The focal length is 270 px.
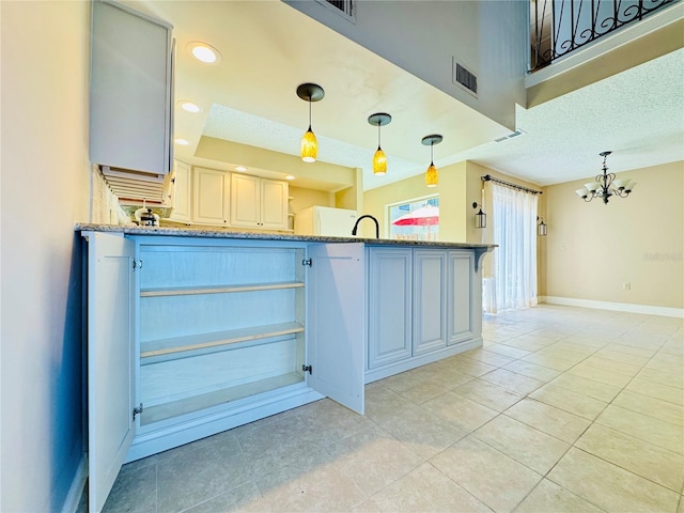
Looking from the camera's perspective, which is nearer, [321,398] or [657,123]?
[321,398]

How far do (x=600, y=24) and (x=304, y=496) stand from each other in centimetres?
547

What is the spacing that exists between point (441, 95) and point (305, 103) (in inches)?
44.2

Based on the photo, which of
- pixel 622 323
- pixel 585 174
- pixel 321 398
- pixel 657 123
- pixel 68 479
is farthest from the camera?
pixel 585 174

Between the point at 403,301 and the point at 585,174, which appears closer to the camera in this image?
the point at 403,301

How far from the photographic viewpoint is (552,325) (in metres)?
3.90

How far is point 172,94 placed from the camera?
150cm

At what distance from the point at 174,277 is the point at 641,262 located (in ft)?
23.2

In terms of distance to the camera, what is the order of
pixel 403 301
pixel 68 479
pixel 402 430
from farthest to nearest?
1. pixel 403 301
2. pixel 402 430
3. pixel 68 479

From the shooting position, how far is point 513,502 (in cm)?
105

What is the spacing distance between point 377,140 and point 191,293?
2.46 m

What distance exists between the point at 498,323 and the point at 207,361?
12.9ft

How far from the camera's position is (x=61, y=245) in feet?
3.17

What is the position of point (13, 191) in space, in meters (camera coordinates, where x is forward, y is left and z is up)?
(0.68, 0.82, 0.16)

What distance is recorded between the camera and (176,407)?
4.84 feet

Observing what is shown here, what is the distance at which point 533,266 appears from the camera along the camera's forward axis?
562cm

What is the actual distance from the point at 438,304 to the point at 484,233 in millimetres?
2807

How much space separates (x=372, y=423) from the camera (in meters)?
1.57

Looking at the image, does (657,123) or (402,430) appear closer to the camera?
(402,430)

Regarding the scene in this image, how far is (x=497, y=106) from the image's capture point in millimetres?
2682

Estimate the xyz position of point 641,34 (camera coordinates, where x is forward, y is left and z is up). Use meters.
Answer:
(2.26, -2.47, 1.83)

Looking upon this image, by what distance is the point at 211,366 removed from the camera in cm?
167

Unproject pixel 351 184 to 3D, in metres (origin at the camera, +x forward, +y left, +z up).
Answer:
(4.94, -0.16, 1.30)
